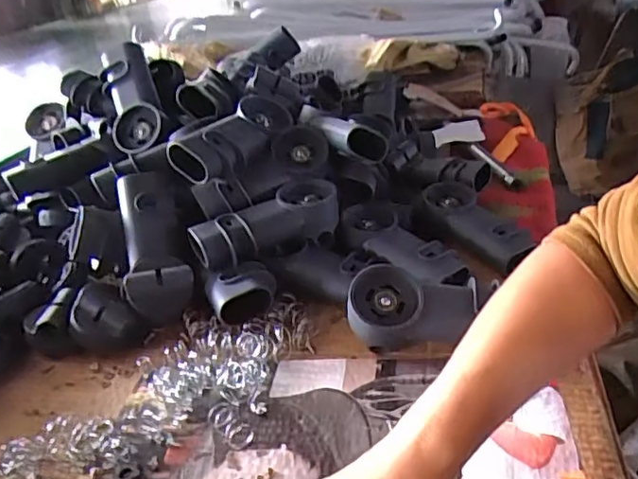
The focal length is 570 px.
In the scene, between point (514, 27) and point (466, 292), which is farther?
point (514, 27)

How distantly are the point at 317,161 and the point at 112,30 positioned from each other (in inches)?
93.84

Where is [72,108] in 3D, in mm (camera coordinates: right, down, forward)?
(-321, -172, 789)

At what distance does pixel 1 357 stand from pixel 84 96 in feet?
1.17

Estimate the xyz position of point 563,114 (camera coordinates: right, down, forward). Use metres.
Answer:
(1.122, -0.575, 2.500)

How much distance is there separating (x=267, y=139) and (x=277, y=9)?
0.80 meters

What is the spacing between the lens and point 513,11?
173.3cm

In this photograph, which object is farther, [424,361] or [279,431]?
[424,361]

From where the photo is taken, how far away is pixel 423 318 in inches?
19.77

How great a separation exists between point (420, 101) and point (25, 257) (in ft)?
2.36

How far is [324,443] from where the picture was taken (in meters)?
0.45

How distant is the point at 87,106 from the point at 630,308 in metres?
0.70

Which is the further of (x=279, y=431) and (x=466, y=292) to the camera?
(x=466, y=292)

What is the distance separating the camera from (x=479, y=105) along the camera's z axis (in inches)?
44.55

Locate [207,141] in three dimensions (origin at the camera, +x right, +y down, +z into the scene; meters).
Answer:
(-0.114, -0.101, 0.606)

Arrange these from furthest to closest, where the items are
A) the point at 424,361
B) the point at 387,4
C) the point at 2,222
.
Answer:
the point at 387,4 > the point at 2,222 > the point at 424,361

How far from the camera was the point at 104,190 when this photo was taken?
2.223 feet

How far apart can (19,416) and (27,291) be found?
0.14 meters

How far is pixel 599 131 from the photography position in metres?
2.44

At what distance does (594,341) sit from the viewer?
0.33 metres

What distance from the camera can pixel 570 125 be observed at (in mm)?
2479

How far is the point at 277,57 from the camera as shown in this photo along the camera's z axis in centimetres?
99.4

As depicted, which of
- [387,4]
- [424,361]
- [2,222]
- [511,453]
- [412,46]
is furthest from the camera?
[387,4]
